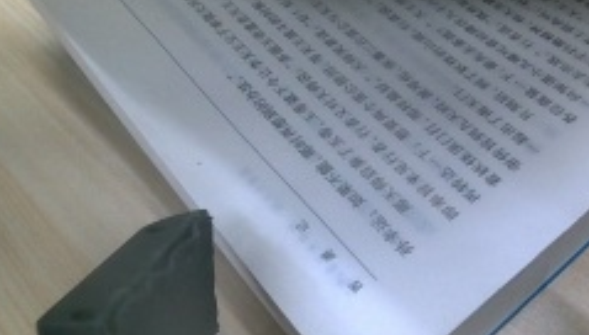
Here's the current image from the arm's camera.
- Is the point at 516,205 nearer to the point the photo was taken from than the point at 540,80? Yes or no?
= Yes
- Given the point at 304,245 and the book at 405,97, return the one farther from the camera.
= book at 405,97
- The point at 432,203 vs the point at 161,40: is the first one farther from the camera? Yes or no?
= No
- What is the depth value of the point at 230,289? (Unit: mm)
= 126
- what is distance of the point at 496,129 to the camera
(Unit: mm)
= 123
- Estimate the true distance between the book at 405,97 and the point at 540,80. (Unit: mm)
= 35
